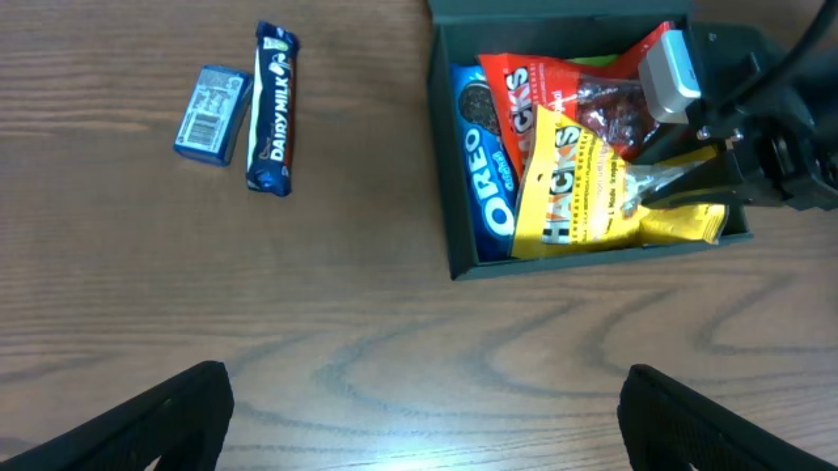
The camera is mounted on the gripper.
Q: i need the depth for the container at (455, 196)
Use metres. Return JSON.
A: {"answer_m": 0.310}
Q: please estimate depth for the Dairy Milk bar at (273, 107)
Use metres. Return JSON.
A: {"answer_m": 0.339}
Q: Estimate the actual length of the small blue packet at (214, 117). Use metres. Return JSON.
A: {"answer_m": 0.081}
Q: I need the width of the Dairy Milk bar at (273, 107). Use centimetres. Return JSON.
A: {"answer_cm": 3.4}
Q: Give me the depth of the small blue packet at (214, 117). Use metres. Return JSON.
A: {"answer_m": 0.336}
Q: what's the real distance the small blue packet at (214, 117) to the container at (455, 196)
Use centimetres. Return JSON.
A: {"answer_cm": 20.2}
